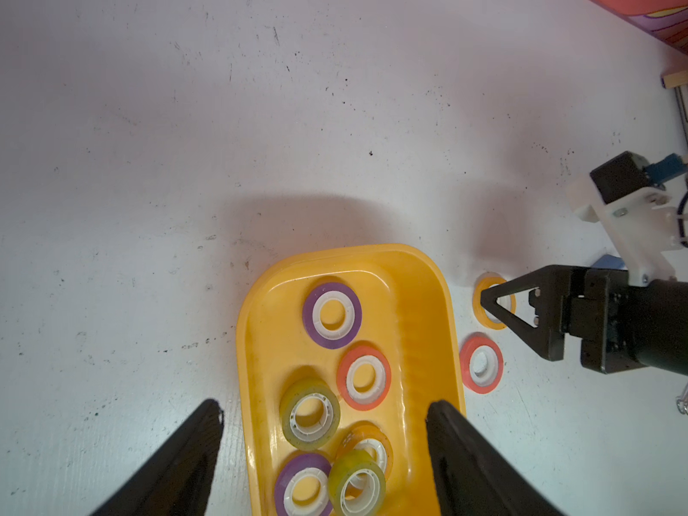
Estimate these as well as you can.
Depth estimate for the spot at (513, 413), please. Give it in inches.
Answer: 13.3 inches
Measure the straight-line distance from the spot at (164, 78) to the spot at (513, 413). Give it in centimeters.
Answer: 46.2 centimeters
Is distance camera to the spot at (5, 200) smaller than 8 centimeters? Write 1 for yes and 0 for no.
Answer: 0
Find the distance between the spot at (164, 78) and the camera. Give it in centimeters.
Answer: 22.1 centimeters
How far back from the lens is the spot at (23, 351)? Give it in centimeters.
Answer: 18.0 centimeters
